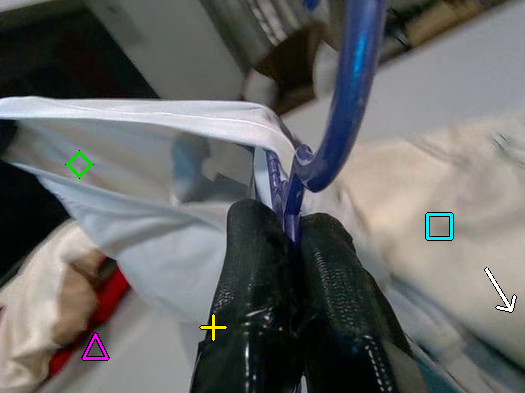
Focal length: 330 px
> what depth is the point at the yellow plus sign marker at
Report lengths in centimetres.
It's about 6.1 centimetres away.
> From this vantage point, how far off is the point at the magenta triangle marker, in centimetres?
I'd estimate 41.7 centimetres.
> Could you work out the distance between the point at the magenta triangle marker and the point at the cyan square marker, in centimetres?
Just about 42.1 centimetres.
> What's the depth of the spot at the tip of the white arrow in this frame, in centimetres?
Around 13.9 centimetres.
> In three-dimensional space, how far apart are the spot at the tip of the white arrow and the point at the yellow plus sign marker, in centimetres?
It's about 14.0 centimetres.
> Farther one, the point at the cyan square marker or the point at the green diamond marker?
I think the point at the green diamond marker.
